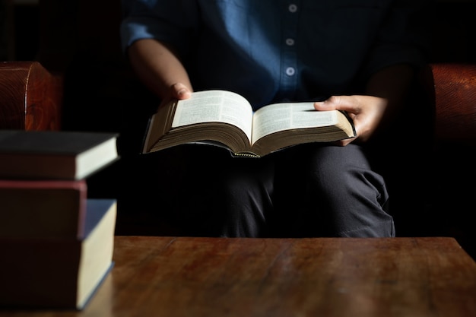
[request] Compute the real length of the open book @ <242, 124>. Tell me briefly.
[reply] The real-world length of the open book @ <242, 124> comes to approximately 0.27m.
[request] How far does the open book @ <242, 124> lie from the point of view of this shot? Tell me briefly.
[reply] Along the camera's viewing axis, the open book @ <242, 124> is 1.27m out.
